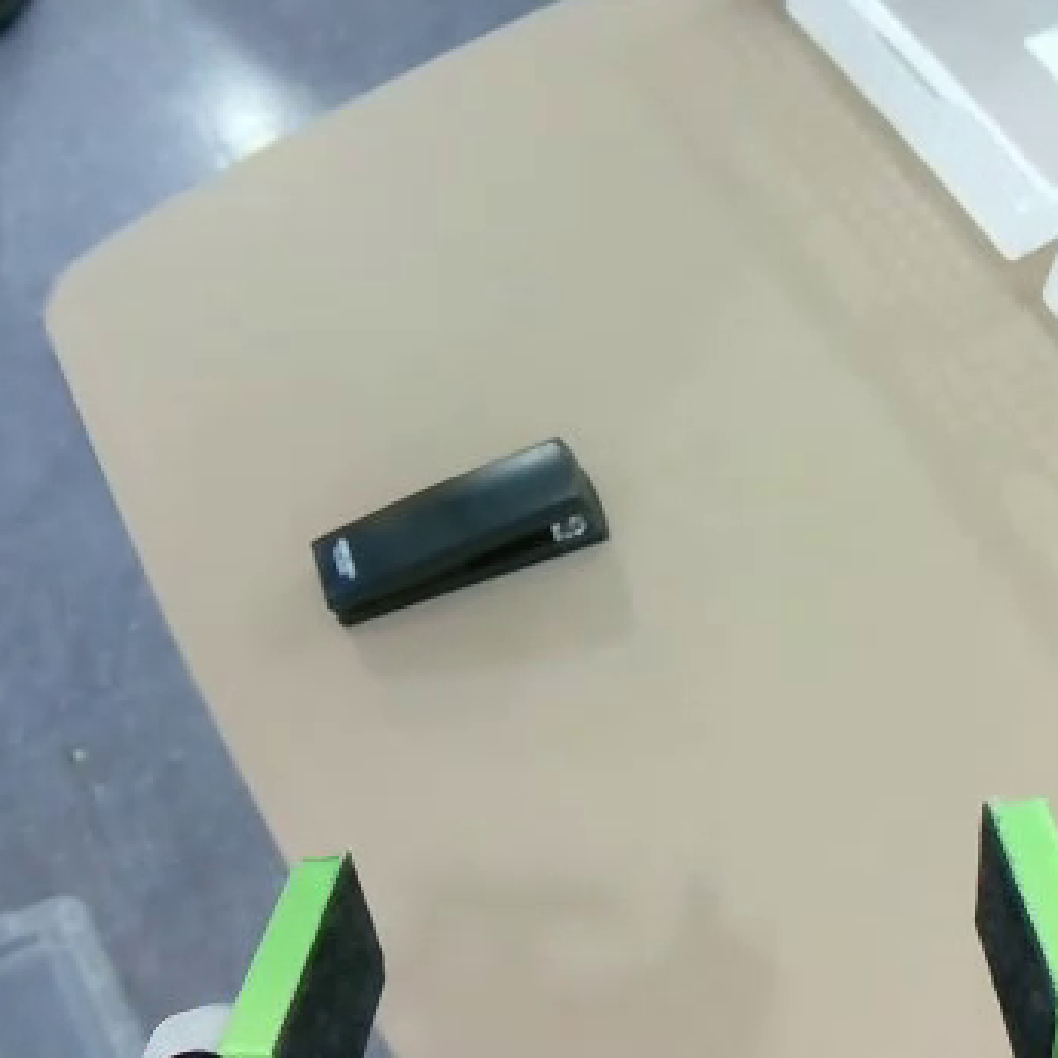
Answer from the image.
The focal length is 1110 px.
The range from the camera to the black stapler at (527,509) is 42.6 cm.
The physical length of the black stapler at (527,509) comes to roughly 11.4 cm.
